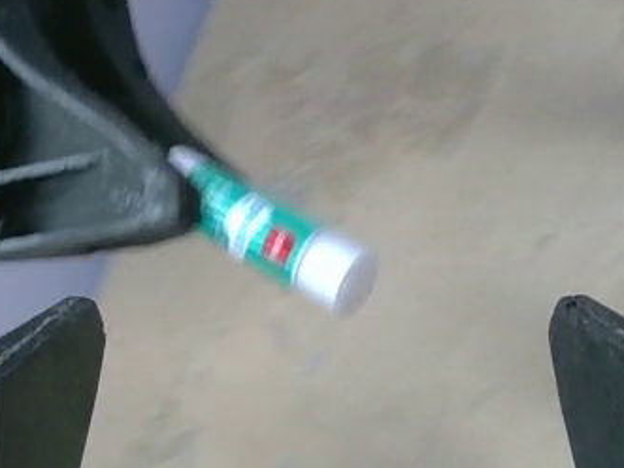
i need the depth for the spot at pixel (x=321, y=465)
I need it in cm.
It's 52.8 cm away.

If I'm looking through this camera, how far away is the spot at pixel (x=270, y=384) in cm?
It's 59.1 cm away.

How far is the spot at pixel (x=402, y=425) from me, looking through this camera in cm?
That's 49.0 cm.

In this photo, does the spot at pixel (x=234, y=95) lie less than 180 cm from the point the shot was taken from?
yes

